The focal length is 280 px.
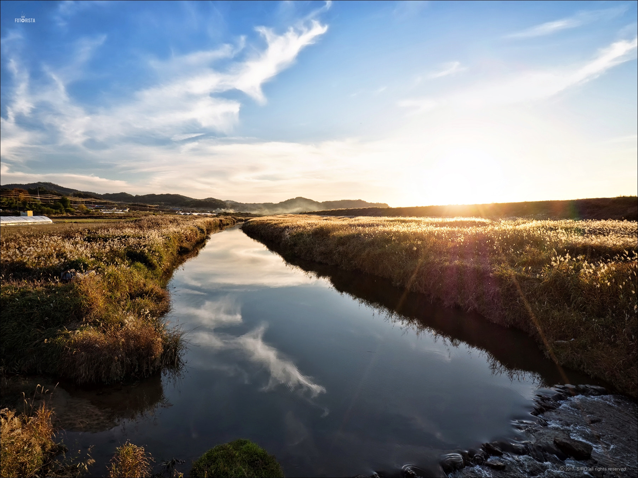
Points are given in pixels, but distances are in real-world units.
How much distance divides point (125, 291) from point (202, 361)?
4.93 meters

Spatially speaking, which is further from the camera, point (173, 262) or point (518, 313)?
point (173, 262)

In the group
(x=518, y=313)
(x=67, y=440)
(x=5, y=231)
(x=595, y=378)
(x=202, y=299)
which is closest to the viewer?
(x=67, y=440)

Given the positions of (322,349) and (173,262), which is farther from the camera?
(173,262)

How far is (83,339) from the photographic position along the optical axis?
6.68 meters

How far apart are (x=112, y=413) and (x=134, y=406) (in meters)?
0.37

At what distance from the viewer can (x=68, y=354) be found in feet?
21.4

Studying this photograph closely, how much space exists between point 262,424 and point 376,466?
2.23 meters

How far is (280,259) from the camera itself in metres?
24.4

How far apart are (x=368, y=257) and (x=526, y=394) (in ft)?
41.4

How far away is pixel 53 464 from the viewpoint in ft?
14.2

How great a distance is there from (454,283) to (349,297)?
4826 millimetres

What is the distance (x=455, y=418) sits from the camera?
5828 millimetres

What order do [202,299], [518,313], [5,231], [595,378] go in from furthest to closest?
[5,231] > [202,299] > [518,313] > [595,378]

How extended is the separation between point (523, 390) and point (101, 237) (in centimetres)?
2098

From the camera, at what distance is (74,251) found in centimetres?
1177

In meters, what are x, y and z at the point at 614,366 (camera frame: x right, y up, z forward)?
(7.09, -3.06, 6.82)

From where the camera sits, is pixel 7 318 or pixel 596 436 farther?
pixel 7 318

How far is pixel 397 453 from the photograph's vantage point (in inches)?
196

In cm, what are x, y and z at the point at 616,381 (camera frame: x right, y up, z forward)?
(698, -334, 665)

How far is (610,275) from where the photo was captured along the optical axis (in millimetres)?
8602

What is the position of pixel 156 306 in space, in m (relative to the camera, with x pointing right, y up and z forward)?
(-6.10, -2.54, 10.65)

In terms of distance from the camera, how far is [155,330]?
7.66 metres
